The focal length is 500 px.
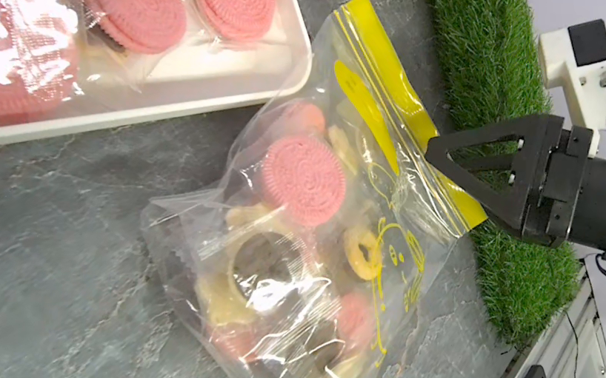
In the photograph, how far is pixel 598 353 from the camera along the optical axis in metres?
0.591

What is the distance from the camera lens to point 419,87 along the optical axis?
0.415m

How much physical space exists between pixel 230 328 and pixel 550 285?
0.334 meters

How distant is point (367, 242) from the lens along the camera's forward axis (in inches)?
11.40

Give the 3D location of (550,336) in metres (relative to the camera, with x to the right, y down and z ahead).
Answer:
(0.273, 0.154, 0.500)

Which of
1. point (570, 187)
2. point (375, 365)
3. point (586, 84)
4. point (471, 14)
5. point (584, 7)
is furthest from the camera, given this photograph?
point (584, 7)

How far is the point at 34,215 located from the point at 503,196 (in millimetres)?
204

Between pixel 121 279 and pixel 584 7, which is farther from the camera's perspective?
pixel 584 7

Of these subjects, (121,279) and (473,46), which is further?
(473,46)

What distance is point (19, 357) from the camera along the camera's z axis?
0.691ft

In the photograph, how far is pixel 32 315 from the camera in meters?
0.216

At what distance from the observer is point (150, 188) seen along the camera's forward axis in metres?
0.253

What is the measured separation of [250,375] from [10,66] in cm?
14.7

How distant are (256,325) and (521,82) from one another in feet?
1.023

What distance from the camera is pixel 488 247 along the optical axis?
409 mm

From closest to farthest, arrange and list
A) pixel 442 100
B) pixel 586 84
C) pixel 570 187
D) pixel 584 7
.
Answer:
pixel 570 187 → pixel 586 84 → pixel 442 100 → pixel 584 7

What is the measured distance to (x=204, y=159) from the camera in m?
0.272

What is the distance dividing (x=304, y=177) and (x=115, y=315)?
97 millimetres

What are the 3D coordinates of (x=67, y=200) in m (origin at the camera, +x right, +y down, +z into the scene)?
(-0.088, 0.005, 0.231)

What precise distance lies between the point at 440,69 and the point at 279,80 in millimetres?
203

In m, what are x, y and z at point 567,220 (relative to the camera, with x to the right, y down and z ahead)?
(0.137, 0.015, 0.234)

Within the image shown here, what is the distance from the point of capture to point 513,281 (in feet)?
1.309

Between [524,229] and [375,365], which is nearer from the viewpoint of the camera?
[524,229]
